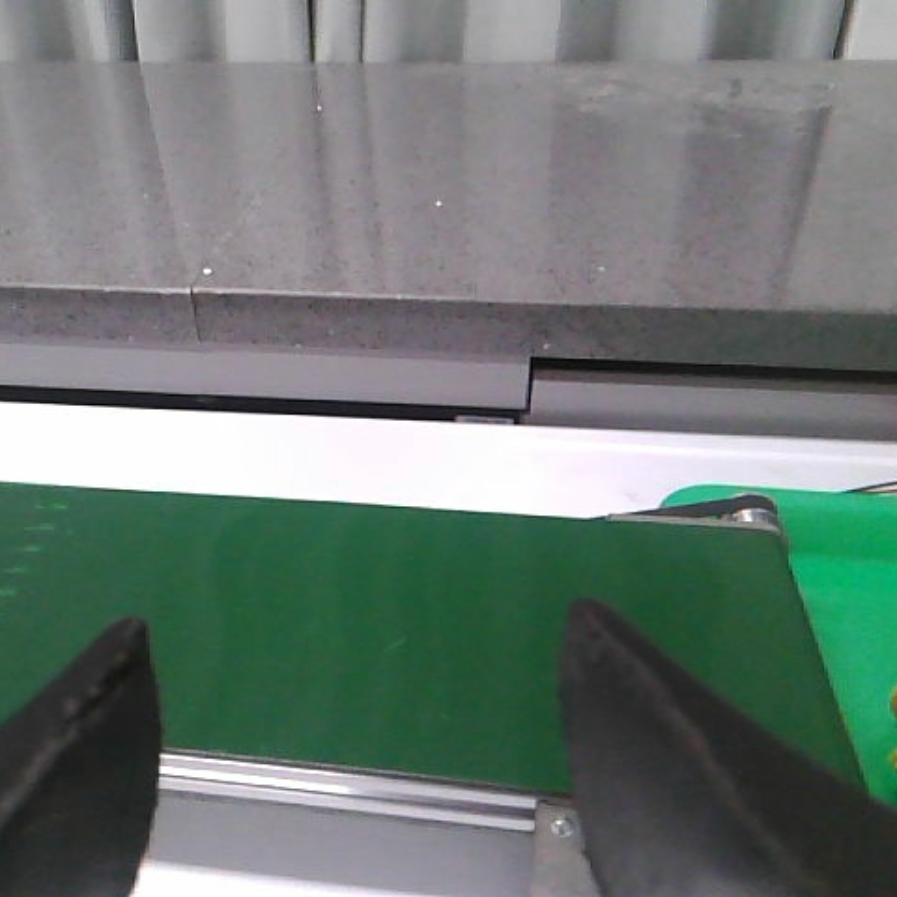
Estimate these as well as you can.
how far forward along the gripper's pointing direction is the green conveyor belt located at column 318, row 619 relative to the finger tips
Use centimeters. Reply in plain English.
Roughly 23 cm.
